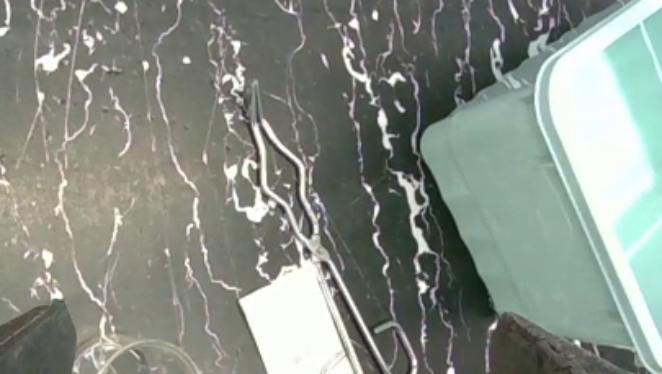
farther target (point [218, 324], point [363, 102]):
Point [363, 102]
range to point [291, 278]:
46.0 cm
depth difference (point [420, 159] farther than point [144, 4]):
10.7 cm
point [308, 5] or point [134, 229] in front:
Point [134, 229]
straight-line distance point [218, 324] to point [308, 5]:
22.4 cm
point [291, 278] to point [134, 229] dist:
11.0 cm
